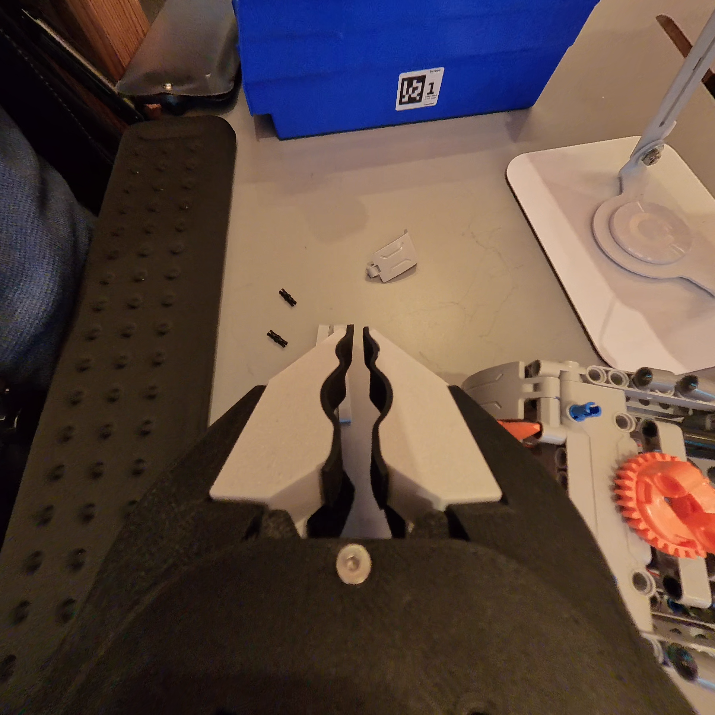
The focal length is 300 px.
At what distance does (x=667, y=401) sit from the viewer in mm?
113

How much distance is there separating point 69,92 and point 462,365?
18.58 inches

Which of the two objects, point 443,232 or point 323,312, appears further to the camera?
point 443,232

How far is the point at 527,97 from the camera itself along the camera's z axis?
300 millimetres

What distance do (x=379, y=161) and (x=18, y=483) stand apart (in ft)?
1.197

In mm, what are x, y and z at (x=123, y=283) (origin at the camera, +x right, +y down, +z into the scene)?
(-166, -52, 213)

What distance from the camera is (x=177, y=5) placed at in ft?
1.126

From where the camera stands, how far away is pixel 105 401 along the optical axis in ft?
0.604

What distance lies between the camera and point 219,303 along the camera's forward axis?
0.230 metres

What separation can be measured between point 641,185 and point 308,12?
30.2 centimetres

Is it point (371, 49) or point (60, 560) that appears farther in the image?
point (371, 49)

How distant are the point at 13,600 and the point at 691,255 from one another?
1.614 feet

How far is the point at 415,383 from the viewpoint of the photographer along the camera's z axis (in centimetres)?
9.6

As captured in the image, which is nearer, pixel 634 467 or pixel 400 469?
pixel 400 469

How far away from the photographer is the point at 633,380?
11.0 centimetres

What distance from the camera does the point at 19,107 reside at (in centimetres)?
28.3

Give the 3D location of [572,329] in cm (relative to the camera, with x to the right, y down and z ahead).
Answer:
(16.1, -2.1, 22.5)

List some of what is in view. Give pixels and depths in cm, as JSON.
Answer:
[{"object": "blue bin", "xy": [348, 58], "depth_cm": 23.7}, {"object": "black studded mat", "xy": [135, 309], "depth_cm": 20.6}, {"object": "orange gear", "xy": [657, 510], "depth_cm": 8.9}, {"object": "small grey panel", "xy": [393, 260], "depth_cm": 23.0}]
